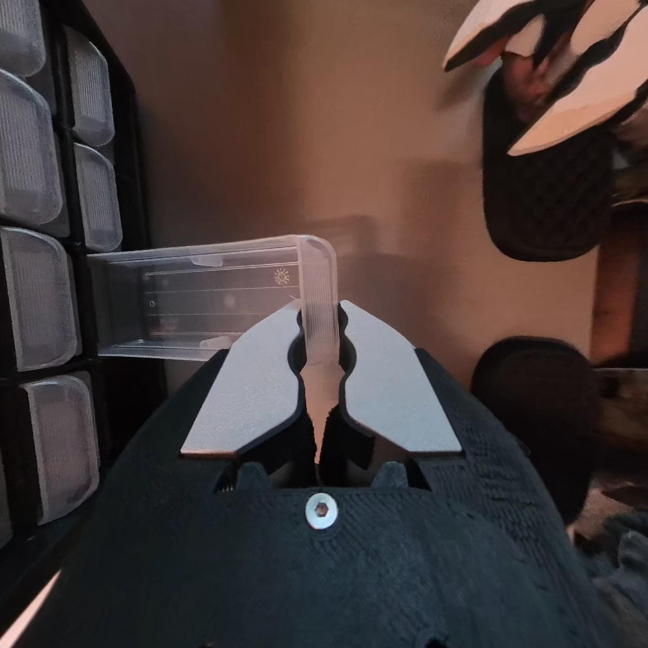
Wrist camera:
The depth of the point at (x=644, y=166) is 28.5 cm.
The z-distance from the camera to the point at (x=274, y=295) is 15.4 cm.
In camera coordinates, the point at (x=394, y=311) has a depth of 24.3 cm.
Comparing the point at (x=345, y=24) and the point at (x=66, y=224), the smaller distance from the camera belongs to the point at (x=66, y=224).
